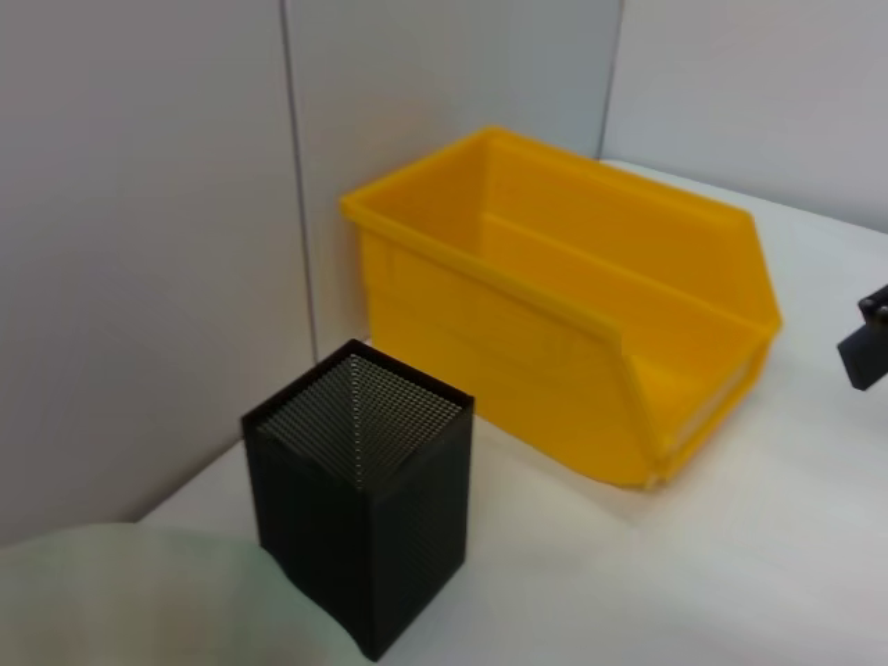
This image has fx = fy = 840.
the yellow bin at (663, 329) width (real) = 17.5 cm
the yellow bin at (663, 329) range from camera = 53.9 cm
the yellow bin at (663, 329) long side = 24.5 cm
